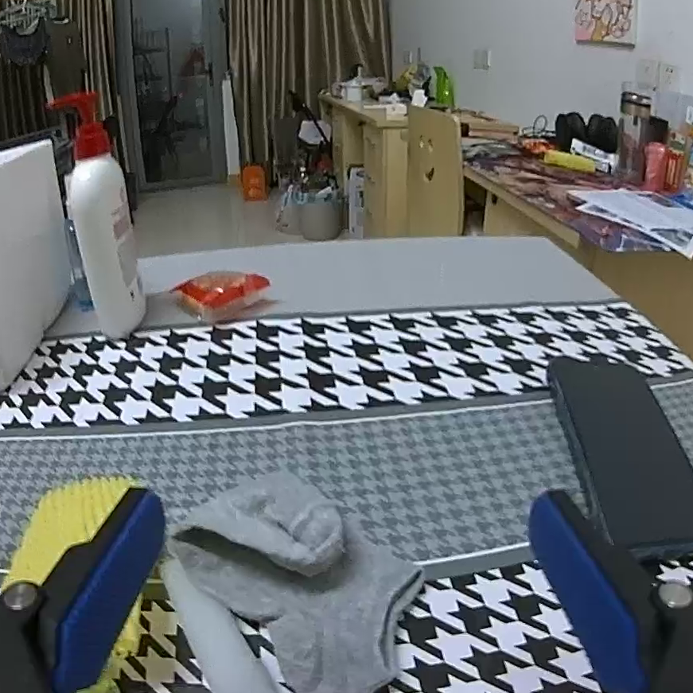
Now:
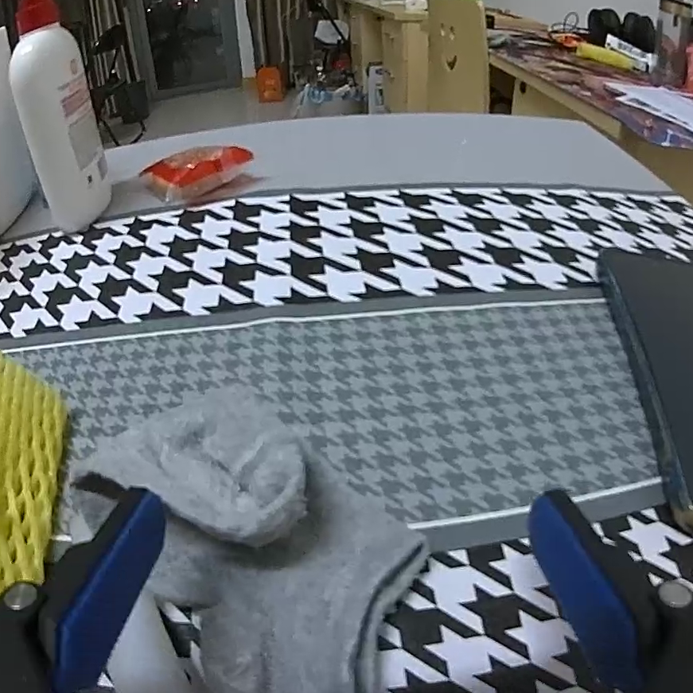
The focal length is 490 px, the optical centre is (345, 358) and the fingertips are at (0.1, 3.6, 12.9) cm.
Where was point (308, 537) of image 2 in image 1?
[340, 572]
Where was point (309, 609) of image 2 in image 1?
[348, 615]
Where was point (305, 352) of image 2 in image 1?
[326, 448]
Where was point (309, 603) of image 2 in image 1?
[349, 611]
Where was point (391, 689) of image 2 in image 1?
[404, 669]
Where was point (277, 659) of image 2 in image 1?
[327, 650]
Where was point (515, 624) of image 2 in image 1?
[487, 625]
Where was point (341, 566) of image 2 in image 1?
[367, 587]
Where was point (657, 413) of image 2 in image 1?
[587, 481]
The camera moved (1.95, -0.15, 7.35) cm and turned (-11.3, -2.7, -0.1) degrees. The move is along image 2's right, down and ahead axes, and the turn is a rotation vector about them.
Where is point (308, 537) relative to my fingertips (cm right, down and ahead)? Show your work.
In image 1: (340, 572)
Lens distortion: too large to triangulate
Estimated depth ~ 14.3 cm
Right of the camera ~ -1.1 cm
Down from the camera ~ 5.5 cm
Offset = (right, down, depth) - fingertips = (-1.1, 5.5, 14.3) - (0.1, 3.6, 12.9) = (-1.2, 1.9, 1.4) cm
Between the fingers? no
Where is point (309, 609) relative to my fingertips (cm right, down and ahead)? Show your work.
In image 1: (348, 615)
Lens distortion: too large to triangulate
Estimated depth ~ 11.9 cm
Right of the camera ~ -1.0 cm
Down from the camera ~ 6.8 cm
Offset = (right, down, depth) - fingertips = (-1.0, 6.8, 11.9) - (0.1, 3.6, 12.9) = (-1.1, 3.2, -1.0) cm
Between the fingers? no
